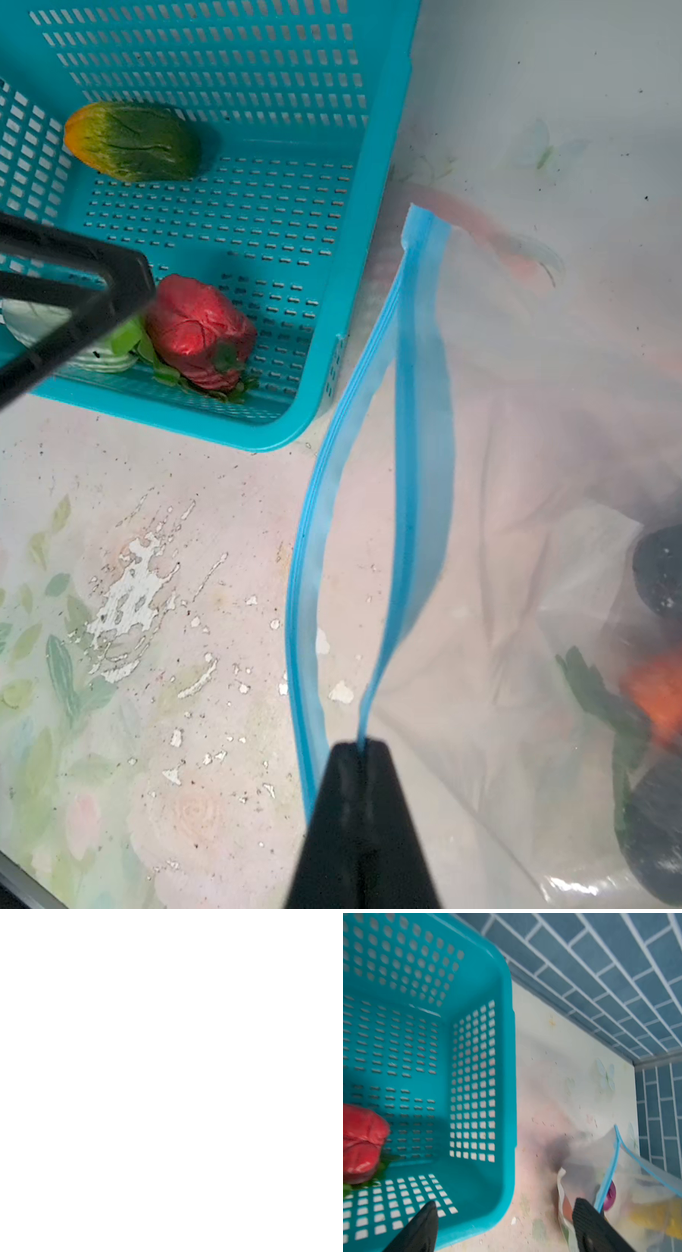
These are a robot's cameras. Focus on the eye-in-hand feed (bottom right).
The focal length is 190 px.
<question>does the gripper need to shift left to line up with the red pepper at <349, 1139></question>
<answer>Yes.</answer>
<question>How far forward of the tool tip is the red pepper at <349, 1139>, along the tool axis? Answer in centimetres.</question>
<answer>6.5 cm.</answer>
